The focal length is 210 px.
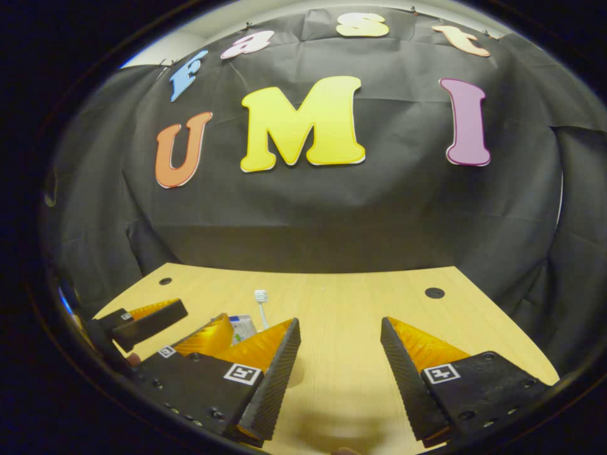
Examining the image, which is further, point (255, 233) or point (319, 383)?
point (255, 233)

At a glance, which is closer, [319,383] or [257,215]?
[319,383]

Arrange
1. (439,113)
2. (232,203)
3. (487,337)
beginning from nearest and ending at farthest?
1. (487,337)
2. (439,113)
3. (232,203)

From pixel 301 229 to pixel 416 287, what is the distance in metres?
0.36

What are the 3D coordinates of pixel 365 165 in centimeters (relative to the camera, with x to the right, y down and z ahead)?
(15.3, -18.2, 47.6)

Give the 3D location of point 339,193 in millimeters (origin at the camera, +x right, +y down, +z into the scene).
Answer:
(91, -102, 513)

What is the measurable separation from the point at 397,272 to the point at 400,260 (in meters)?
0.04

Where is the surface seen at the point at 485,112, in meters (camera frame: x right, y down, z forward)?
(0.504, -0.404, 0.311)

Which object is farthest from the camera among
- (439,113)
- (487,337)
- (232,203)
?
(232,203)

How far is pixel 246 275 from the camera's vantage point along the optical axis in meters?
0.61

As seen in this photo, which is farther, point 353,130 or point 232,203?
point 232,203

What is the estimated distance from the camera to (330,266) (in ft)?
1.94

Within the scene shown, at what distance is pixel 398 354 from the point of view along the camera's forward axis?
84 millimetres

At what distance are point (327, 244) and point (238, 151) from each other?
1.357 ft

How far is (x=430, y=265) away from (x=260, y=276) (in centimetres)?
53.1

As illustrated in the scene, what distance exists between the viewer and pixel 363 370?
0.793 ft

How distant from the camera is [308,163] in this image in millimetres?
514

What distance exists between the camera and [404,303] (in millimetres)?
399

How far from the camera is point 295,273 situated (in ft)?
1.98

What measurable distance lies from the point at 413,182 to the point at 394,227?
0.15 meters

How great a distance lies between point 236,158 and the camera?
1.853 ft

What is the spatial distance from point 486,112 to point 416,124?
0.27m

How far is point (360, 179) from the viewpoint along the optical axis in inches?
19.27
